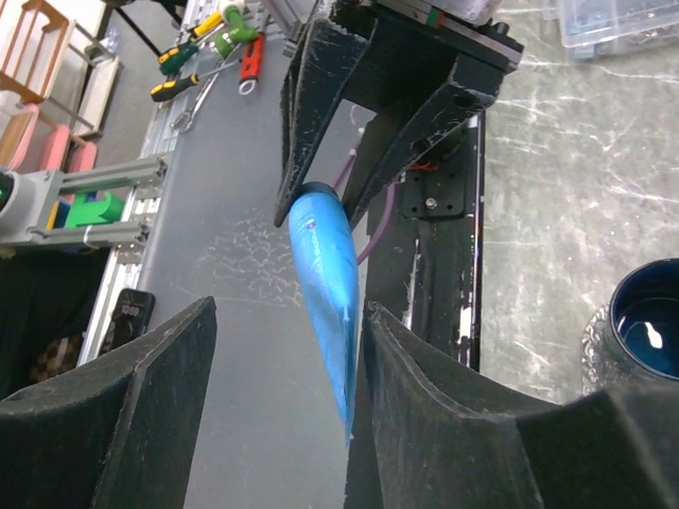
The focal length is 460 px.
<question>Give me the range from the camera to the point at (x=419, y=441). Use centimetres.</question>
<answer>About 7.8 centimetres.</answer>
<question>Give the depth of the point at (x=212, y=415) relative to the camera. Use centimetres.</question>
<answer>Close to 55.9 centimetres.</answer>
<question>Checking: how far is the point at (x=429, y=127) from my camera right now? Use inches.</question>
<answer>Approximately 7.9 inches.</answer>
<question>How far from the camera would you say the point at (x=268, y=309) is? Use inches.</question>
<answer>About 22.9 inches from the camera.</answer>
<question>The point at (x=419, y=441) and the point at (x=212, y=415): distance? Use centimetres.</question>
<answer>It's about 53.7 centimetres.</answer>
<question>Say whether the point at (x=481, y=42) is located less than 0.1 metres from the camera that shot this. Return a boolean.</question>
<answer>False</answer>
